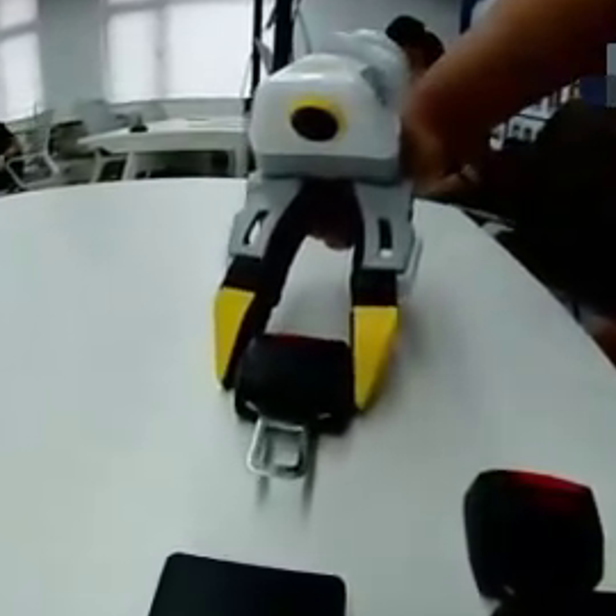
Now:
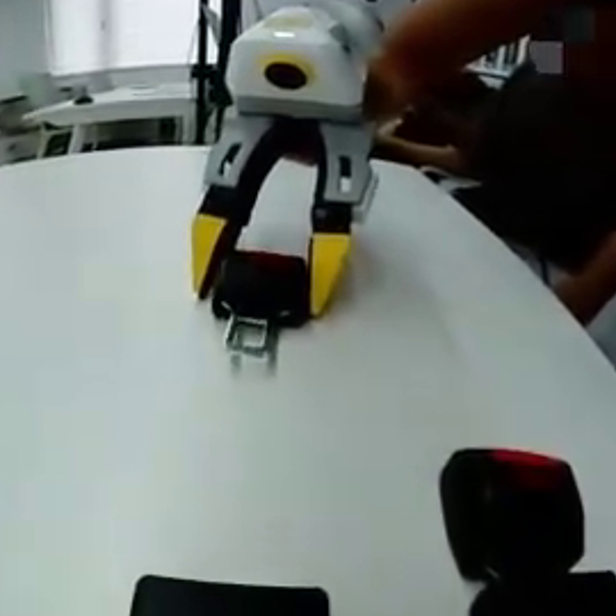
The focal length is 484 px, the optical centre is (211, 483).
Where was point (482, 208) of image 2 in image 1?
[523, 252]
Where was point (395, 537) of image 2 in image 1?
[417, 554]
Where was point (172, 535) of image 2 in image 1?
[199, 538]
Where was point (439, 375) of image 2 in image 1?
[469, 405]
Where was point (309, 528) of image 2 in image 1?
[333, 540]
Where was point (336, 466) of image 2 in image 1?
[363, 485]
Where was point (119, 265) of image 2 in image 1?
[165, 288]
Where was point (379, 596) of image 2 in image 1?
[398, 610]
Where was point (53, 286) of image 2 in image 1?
[101, 303]
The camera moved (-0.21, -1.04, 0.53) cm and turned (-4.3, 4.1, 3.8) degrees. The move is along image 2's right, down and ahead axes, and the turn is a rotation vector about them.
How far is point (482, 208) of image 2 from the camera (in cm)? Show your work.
In image 1: (523, 252)
Lens distortion: too large to triangulate
Depth by eye ≈ 78.8 cm
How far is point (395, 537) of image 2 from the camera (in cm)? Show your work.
In image 1: (417, 554)
Lens distortion: too large to triangulate
Depth by eye ≈ 16.3 cm
